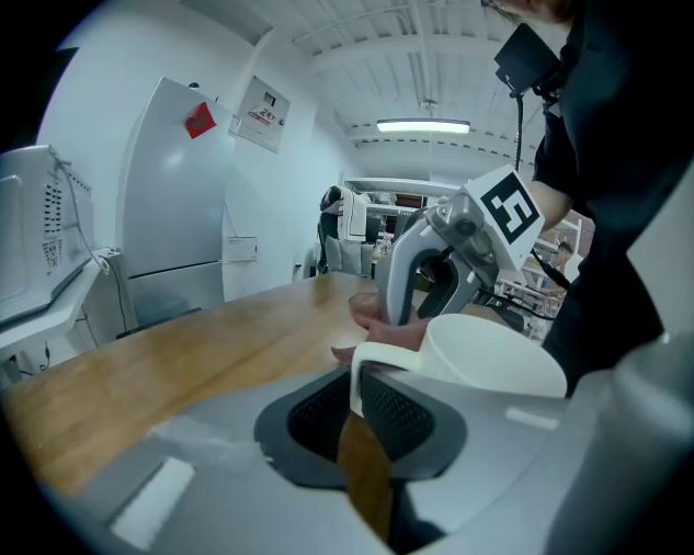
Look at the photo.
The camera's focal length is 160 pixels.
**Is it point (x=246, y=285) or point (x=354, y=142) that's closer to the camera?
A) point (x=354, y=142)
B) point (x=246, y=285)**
B

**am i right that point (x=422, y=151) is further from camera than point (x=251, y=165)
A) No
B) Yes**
B

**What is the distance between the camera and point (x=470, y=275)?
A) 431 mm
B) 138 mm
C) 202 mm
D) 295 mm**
B

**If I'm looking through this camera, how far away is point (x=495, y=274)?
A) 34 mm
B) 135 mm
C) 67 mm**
B

